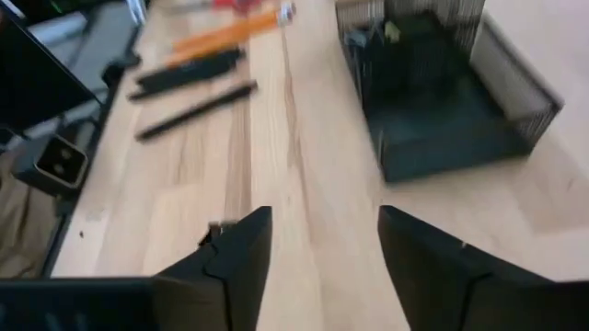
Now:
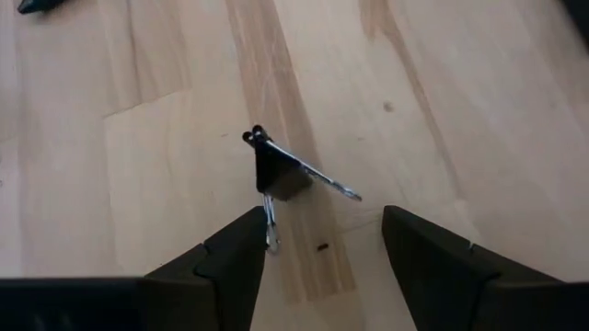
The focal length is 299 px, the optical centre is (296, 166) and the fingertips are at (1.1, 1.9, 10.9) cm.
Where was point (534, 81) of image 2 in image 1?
[357, 190]
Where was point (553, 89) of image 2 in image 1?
[364, 195]
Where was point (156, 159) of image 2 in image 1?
[176, 218]
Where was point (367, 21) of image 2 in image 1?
[290, 158]
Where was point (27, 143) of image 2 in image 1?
[117, 204]
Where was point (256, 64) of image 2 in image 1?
[234, 174]
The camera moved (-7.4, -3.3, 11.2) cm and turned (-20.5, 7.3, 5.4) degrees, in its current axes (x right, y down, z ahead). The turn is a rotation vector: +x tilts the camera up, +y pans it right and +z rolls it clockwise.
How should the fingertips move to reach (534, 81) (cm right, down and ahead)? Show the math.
Same point in image 1: (357, 190)
Lens distortion: small
Without the rotation = (357, 190) rotated by (20.5, -7.3, -5.4) degrees = (316, 77)
Disparity in x = 316 - 534 = -218 px
Pixels from centre = 316 - 296 = 20 px
Depth = (focal length × move right - pixels from centre × move ahead) / disparity = (299 × (-7.4) - 20 × 11.2) / (-218) = (-2212.6 - 224) / (-218) = -2436.6 / (-218) = 11.2 cm
Right of the camera ≈ 9.1 cm
Down from the camera ≈ -3.2 cm
From the fingertips = (right, down, depth) - fingertips = (9.1, -3.2, 11.2) - (1.1, 1.9, 10.9) = (8.0, -5.1, 0.3) cm
Between the fingers? no
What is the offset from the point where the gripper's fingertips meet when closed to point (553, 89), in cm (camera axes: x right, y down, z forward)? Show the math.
Same point in image 1: (364, 195)
Lens distortion: small
Without the rotation = (364, 195) rotated by (20.5, -7.3, -5.4) degrees = (323, 82)
Disparity in x = 323 - 553 = -230 px
Pixels from centre = 323 - 296 = 27 px
Depth = (focal length × move right - pixels from centre × move ahead) / disparity = (299 × (-7.4) - 27 × 11.2) / (-230) = (-2212.6 - 302.4) / (-230) = -2515 / (-230) = 10.9 cm
Right of the camera ≈ 9.5 cm
Down from the camera ≈ -2.9 cm
From the fingertips = (right, down, depth) - fingertips = (9.5, -2.9, 10.9) - (1.1, 1.9, 10.9) = (8.4, -4.8, 0.0) cm
Between the fingers? no
